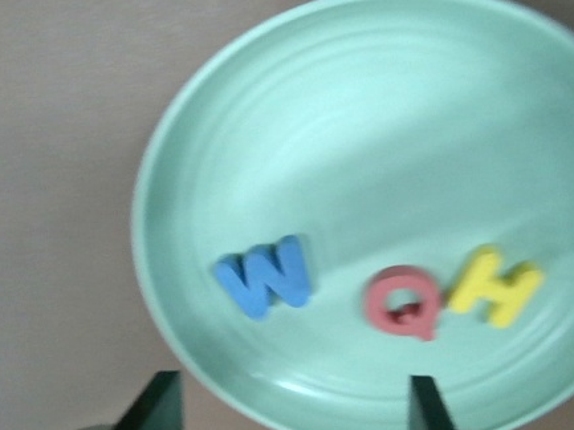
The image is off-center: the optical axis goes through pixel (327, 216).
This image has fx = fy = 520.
Q: If the gripper had to move its fingertip point to the blue letter, what x, y, z displacement in mm along the camera axes (x right, y down, z forward) would that be?
A: (-16, -38, 52)
